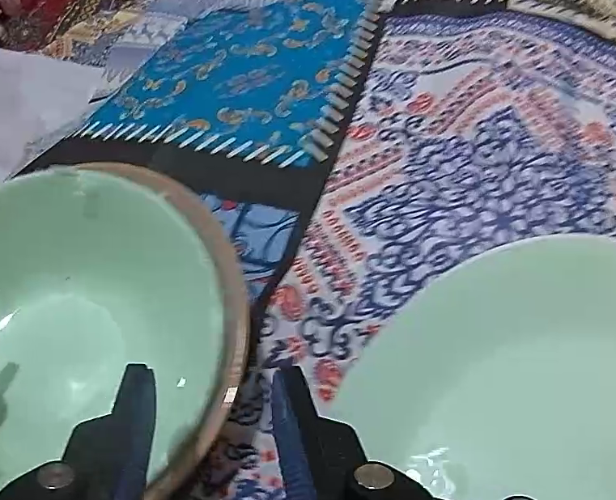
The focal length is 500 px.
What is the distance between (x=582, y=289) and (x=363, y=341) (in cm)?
8.9

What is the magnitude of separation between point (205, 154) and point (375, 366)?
0.161m

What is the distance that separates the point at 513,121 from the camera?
0.236 m

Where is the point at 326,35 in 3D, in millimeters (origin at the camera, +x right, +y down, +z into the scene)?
(17, -143, 314)

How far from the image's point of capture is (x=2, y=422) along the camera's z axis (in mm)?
159

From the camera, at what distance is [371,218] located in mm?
227

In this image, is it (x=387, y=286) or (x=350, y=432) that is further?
(x=387, y=286)

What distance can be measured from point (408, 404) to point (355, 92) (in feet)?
0.609

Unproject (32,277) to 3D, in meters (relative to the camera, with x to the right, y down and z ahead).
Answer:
(-0.116, 0.011, 0.190)

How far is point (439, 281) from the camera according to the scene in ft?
0.559

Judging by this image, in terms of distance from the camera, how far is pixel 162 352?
167 mm

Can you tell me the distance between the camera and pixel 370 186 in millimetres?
240

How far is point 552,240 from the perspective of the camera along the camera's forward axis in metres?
0.175

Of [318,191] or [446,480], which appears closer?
[446,480]

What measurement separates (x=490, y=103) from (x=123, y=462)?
23.8 centimetres

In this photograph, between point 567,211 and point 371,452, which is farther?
point 567,211

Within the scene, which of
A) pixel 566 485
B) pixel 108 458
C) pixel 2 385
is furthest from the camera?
pixel 2 385

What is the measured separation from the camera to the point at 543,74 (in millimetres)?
254

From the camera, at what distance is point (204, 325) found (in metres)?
0.157

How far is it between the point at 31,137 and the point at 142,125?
330 millimetres

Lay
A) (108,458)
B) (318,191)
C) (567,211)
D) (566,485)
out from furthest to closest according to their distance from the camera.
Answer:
1. (318,191)
2. (567,211)
3. (566,485)
4. (108,458)

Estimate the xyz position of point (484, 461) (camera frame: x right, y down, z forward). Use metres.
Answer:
(0.063, 0.070, 0.154)

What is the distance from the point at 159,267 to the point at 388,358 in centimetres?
8.8
